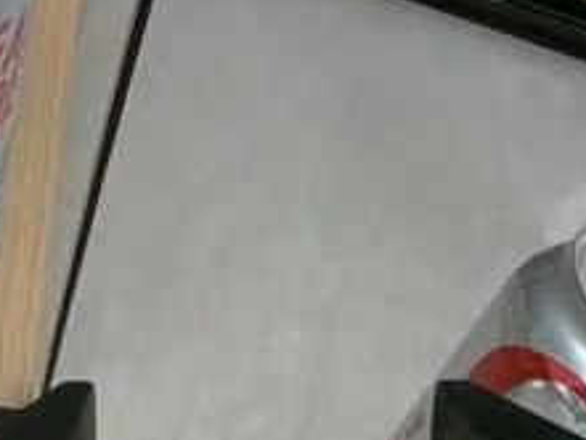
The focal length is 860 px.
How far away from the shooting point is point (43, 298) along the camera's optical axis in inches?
9.14

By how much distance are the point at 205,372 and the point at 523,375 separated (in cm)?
13.2

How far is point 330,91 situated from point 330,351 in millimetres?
176

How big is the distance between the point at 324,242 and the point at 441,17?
0.257 metres

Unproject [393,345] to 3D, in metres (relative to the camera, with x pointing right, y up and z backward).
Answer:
(0.037, -0.048, -0.333)

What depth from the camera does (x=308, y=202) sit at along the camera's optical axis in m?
0.379

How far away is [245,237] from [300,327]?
0.155 feet

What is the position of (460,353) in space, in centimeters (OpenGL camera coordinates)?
(3.9, -3.2, -21.0)

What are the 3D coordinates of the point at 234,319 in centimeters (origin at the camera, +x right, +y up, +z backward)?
(-2.2, -3.7, -31.4)

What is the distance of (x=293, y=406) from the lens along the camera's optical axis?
293mm

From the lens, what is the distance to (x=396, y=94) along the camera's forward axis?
18.71 inches

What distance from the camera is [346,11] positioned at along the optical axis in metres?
0.526

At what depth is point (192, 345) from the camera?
0.976 ft

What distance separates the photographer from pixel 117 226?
327 millimetres

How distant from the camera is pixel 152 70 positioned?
1.353 ft

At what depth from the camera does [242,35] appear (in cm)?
46.6

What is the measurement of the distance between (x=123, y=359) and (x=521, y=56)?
37.1cm

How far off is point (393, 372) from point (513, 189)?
0.517 ft
